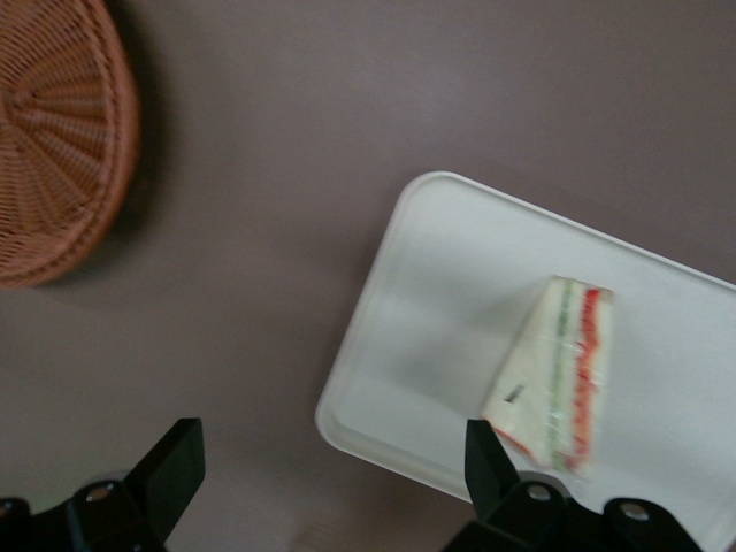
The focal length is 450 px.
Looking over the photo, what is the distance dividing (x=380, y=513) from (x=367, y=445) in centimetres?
7.8

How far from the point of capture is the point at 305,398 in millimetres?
415

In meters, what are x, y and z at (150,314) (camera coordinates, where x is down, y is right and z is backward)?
(0.030, -0.206, -0.413)

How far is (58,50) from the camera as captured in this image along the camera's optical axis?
0.350 metres

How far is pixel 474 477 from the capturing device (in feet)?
0.437

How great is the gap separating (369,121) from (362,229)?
0.085 metres

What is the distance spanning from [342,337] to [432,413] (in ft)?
0.351

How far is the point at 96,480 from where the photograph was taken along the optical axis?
0.472 m

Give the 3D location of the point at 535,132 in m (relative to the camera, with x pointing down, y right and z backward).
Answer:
(-0.112, 0.123, -0.332)

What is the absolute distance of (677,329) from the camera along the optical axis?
353mm

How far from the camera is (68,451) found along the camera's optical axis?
468 millimetres

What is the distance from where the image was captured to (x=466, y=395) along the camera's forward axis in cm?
39.3

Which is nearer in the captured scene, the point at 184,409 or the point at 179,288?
the point at 179,288

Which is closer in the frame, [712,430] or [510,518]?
[510,518]

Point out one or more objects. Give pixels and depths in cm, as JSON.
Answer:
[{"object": "tray", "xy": [460, 299], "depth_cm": 37.2}]

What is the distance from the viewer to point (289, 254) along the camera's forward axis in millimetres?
381

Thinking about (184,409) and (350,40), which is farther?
(184,409)

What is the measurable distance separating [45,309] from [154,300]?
116mm
